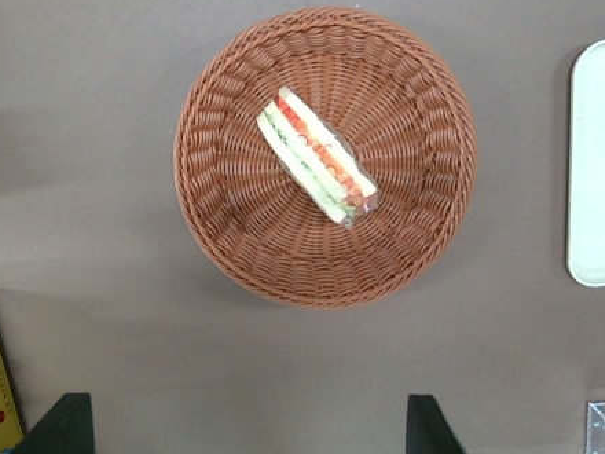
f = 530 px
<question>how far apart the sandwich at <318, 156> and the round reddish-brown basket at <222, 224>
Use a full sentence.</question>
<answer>The round reddish-brown basket at <222, 224> lies at a distance from the sandwich at <318, 156> of about 14.1 cm.</answer>
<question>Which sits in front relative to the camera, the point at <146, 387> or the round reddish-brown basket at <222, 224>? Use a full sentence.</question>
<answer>Between the point at <146, 387> and the round reddish-brown basket at <222, 224>, the one that comes first in depth is the round reddish-brown basket at <222, 224>.</answer>
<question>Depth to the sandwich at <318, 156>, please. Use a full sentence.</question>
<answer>The z-distance from the camera to the sandwich at <318, 156> is 47.7 cm.</answer>
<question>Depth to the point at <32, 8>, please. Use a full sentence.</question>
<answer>The distance between the lens and the point at <32, 8> is 52.9 cm.</answer>
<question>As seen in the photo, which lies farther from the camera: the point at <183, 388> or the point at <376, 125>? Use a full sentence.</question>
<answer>Measured from the camera, the farther of the point at <183, 388> and the point at <376, 125> is the point at <183, 388>.</answer>
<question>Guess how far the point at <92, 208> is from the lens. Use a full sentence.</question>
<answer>In camera coordinates, the point at <92, 208> has a depth of 58.3 cm.</answer>
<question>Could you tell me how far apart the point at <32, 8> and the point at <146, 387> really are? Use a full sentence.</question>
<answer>Taking depth into account, the point at <32, 8> and the point at <146, 387> are 43.7 cm apart.</answer>
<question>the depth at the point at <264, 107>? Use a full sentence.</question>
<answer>Along the camera's viewing axis, the point at <264, 107> is 54.2 cm out.</answer>
